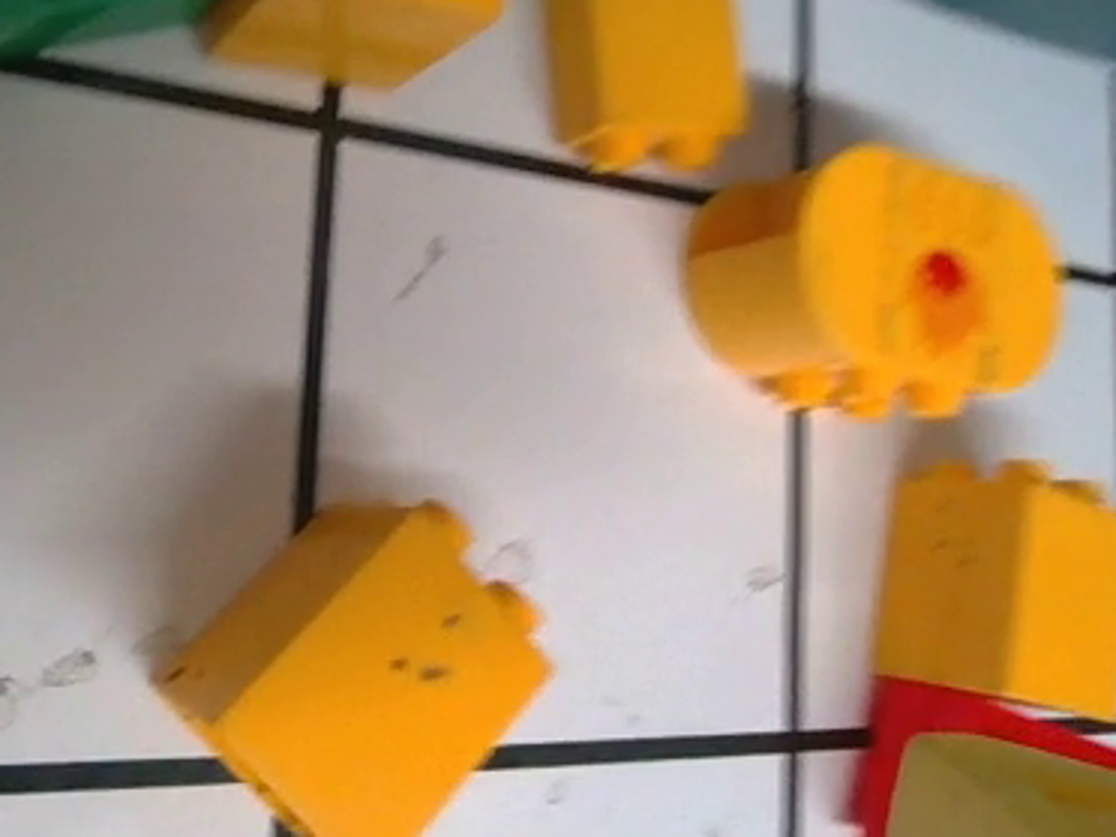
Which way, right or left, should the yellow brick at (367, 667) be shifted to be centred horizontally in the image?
right
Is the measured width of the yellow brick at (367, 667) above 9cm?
no
